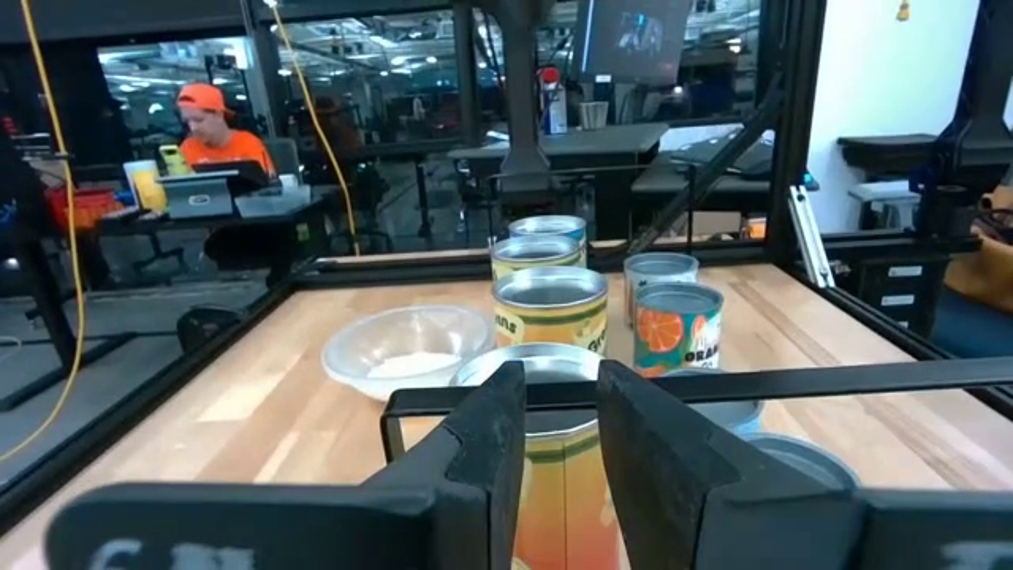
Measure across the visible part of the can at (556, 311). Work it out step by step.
Physical size: about 6.1 cm
Edge pixels: (496, 311), (607, 311)
Size in the image = 607 - 496 = 111 px
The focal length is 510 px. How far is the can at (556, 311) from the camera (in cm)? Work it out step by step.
Distance from the camera = focal length * physical size / size in the image = 510 * 6.1 / 111 = 28.0 cm
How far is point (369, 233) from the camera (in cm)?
364.4
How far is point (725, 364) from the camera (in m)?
0.48
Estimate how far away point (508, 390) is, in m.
0.09
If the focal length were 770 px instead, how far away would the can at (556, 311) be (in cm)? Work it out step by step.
Distance from the camera = focal length * physical size / size in the image = 770 * 6.1 / 111 = 42.3 cm
